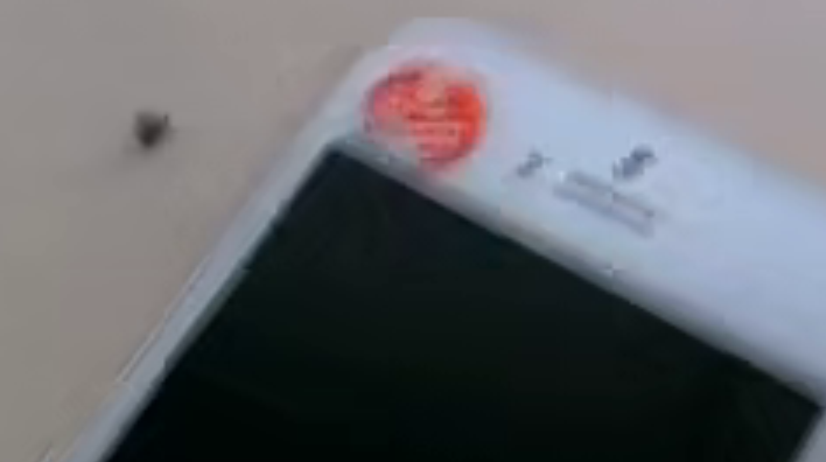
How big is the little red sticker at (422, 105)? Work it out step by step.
True size ≈ 1.1 cm
Edges: (383, 82), (479, 139)
Size in the image = √((479 - 383)² + (139 - 82)²) = 112 px
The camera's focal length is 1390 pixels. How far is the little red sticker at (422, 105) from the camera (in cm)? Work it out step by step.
Distance from the camera = focal length × true size / size in the image = 1390 × 1.1 / 112 = 13.7 cm
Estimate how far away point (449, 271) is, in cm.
12.2
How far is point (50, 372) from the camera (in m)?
0.121
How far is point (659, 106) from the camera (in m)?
0.125
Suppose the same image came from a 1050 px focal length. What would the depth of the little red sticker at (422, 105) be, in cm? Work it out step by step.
Distance from the camera = focal length × true size / size in the image = 1050 × 1.1 / 112 = 10.3 cm
